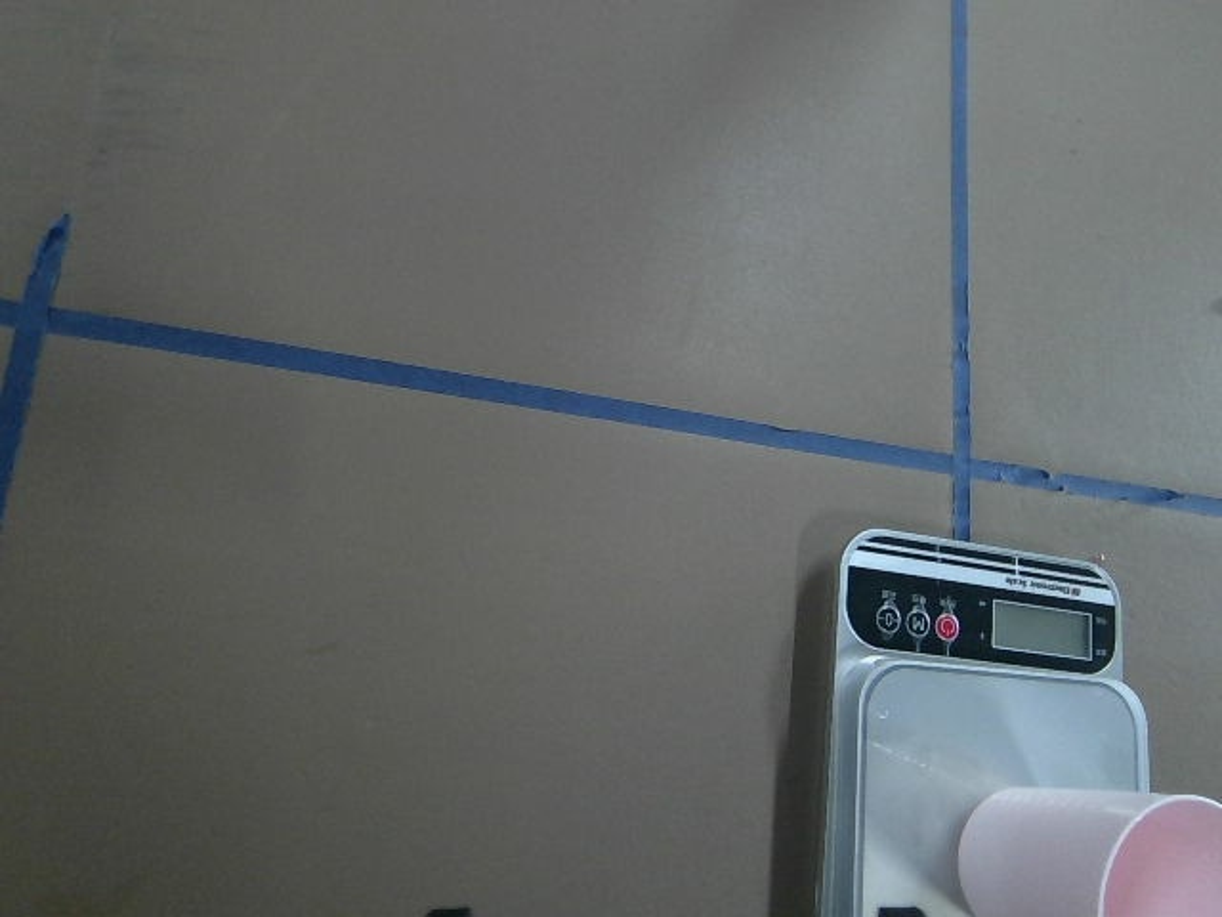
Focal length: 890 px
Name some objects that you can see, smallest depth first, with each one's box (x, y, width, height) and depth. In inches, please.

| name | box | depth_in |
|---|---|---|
| pink plastic cup | [959, 787, 263, 130] | 12.5 |
| silver electronic scale | [817, 529, 332, 388] | 14.7 |

